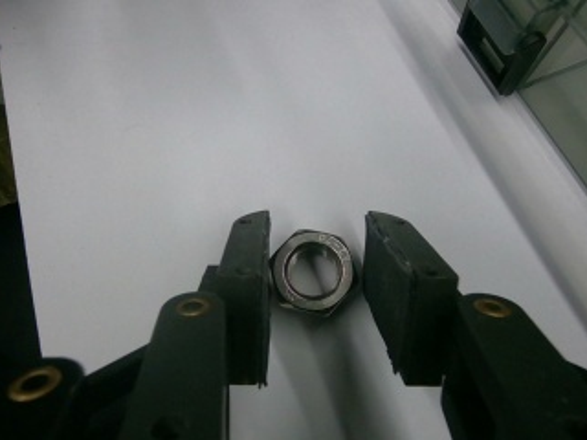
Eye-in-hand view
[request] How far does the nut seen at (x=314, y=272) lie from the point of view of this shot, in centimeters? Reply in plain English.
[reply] The camera is 10.1 cm from the nut seen at (x=314, y=272).
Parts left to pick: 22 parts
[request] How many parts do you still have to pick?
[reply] 22 parts
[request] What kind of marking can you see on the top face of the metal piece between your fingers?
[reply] faint stamped characters
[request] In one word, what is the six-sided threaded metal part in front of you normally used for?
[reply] fastening
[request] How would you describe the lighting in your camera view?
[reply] The lighting is rather dim, with soft shadows on the white surface.
